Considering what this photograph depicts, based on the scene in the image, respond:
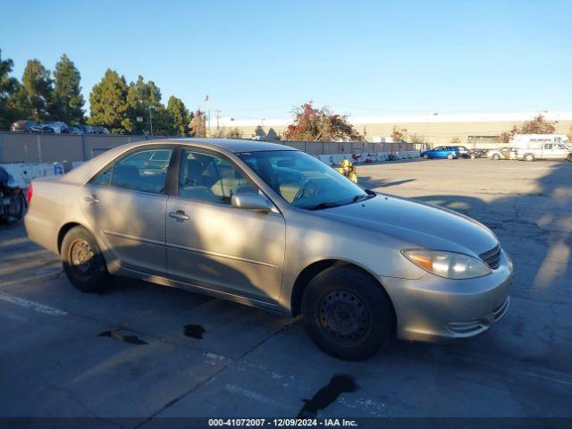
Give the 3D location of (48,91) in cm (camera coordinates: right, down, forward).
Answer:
(-2422, -1255, 4591)

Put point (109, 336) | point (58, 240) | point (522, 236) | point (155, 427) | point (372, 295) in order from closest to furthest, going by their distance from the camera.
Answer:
point (155, 427)
point (372, 295)
point (109, 336)
point (58, 240)
point (522, 236)

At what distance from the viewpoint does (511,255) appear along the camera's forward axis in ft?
21.6

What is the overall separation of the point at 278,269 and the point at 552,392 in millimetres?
2062

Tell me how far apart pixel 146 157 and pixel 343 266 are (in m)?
2.30

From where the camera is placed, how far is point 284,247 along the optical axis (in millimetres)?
3463

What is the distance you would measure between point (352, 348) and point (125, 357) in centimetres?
171

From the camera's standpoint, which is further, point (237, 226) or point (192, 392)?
point (237, 226)

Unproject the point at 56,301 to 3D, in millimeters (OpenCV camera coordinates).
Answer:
(-2296, 873, 4504)

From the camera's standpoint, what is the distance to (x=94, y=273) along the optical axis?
15.1 ft

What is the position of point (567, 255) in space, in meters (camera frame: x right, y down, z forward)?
(4.15, 0.60, 6.62)

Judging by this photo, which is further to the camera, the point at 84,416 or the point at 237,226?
the point at 237,226

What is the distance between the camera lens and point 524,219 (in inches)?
375

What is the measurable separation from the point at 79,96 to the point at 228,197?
5441 centimetres

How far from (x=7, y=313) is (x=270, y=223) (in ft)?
8.79

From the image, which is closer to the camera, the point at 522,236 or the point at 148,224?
the point at 148,224

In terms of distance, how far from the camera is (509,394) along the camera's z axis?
3000 mm

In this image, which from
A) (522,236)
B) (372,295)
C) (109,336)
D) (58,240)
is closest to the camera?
(372,295)

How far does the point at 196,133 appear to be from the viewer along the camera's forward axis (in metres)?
69.4

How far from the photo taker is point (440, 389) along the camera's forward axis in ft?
10.0

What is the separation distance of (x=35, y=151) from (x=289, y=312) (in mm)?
14817

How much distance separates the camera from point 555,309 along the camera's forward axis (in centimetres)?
450

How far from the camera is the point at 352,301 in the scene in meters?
3.28
